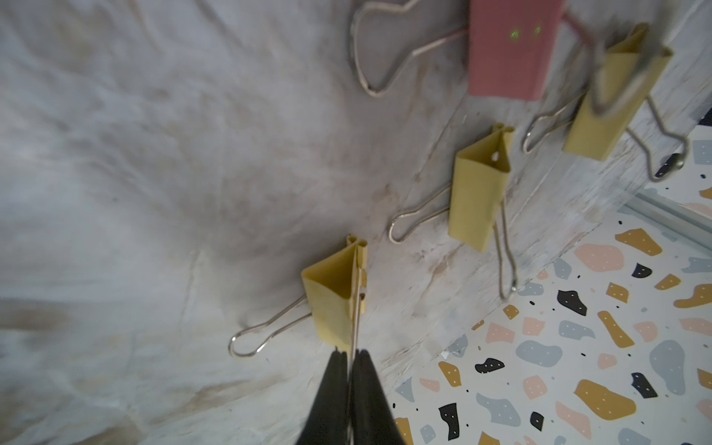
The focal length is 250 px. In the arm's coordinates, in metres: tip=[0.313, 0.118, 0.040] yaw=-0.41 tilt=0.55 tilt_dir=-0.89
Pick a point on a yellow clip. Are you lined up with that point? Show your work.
Yellow clip: at (330, 300)
Where the gripper would land: (341, 340)
Gap right in the picture ≈ -0.001 m
Gap up in the picture ≈ 0.017 m
Picture right, in the arm's axes = (cos(yaw), sin(yaw)) = (cos(-0.41), sin(-0.41)) = (0.917, -0.399)
Picture up, in the arm's axes = (-sin(yaw), cos(yaw)) = (0.399, 0.917)
Move = gap right * picture right + gap up * picture up = -0.001 * (0.917, -0.399) + 0.017 * (0.399, 0.917) = (0.006, 0.016) m
Target = tip + move = (0.313, 0.118) + (0.006, 0.016) = (0.319, 0.134) m
Distance to move = sqrt(0.006^2 + 0.016^2) = 0.017 m
Lined up (within 0.02 m)? 0.017 < 0.02, so yes
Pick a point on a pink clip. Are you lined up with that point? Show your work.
Pink clip: at (508, 49)
Where the gripper would land: (341, 340)
Gap right in the picture ≈ 0.053 m
Gap up in the picture ≈ 0.089 m
Picture right, in the arm's axes = (cos(yaw), sin(yaw)) = (cos(-0.41), sin(-0.41)) = (0.917, -0.399)
Picture up, in the arm's axes = (-sin(yaw), cos(yaw)) = (0.399, 0.917)
Move = gap right * picture right + gap up * picture up = 0.053 * (0.917, -0.399) + 0.089 * (0.399, 0.917) = (0.084, 0.060) m
Target = tip + move = (0.313, 0.118) + (0.084, 0.060) = (0.397, 0.178) m
Distance to move = sqrt(0.084^2 + 0.060^2) = 0.103 m
Lined up (within 0.02 m)? 0.103 >= 0.02, so no
